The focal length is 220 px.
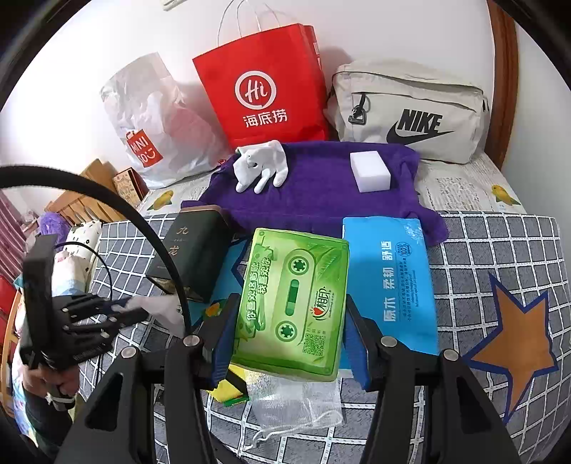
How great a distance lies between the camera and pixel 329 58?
1.212 feet

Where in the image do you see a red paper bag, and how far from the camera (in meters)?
(264,85), 0.333 meters

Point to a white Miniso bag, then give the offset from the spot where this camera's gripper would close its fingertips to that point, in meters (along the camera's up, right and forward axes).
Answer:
[150, 125], offset (0.279, -0.290, 0.208)

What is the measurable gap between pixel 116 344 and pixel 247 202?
1.084ft

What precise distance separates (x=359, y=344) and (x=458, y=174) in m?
0.41

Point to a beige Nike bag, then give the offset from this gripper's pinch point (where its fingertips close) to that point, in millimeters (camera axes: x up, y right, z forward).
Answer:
[410, 114], offset (267, 215, 171)

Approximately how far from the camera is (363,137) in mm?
362

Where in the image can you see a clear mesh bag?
(300, 403)

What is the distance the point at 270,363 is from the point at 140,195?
0.95m

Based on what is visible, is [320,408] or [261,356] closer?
[261,356]

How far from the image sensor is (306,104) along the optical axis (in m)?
0.35

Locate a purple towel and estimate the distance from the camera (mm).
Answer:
(321, 185), 351 mm

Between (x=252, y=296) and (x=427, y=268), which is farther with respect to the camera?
(x=427, y=268)

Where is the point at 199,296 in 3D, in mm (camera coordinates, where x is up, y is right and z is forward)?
(-66, -110, 246)

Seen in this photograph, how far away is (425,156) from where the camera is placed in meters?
0.34

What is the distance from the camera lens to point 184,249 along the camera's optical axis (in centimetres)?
24.5

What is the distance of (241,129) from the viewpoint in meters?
0.43

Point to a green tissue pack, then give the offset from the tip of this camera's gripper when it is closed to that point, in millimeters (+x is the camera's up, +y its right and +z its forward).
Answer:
[294, 300], offset (9, 1, -29)

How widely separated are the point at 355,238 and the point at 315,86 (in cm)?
30.6

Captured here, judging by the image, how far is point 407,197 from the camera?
258 millimetres

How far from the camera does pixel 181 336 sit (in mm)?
206

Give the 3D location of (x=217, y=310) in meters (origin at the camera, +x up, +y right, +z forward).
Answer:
(-0.083, -0.089, 0.249)

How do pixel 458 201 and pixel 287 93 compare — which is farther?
pixel 287 93
